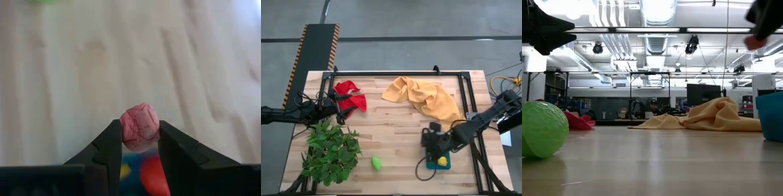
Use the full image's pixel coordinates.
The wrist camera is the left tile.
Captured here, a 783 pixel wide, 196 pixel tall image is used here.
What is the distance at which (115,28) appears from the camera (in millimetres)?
275

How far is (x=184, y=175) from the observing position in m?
0.072

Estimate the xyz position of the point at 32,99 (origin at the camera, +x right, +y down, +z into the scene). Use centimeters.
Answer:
(-13.7, 0.2, 24.4)

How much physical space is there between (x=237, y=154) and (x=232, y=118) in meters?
0.050

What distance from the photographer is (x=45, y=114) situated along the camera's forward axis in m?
0.241

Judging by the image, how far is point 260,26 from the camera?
11.60 inches

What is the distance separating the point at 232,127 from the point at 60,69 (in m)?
0.263

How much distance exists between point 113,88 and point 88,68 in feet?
0.152

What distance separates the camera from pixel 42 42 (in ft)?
0.857

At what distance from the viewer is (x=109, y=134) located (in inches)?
3.28

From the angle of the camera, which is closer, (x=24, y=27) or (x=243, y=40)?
(x=24, y=27)

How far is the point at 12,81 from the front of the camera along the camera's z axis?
0.809 ft

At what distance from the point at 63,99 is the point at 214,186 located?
229 mm

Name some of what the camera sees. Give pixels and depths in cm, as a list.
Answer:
- open tupperware (130, 163): 22.9 cm

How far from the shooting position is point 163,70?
26.7 centimetres

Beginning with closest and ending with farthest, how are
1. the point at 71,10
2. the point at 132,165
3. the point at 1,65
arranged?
1. the point at 132,165
2. the point at 1,65
3. the point at 71,10

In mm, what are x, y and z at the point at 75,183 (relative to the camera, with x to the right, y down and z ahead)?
(-11, 17, 36)

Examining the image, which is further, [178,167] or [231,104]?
[231,104]
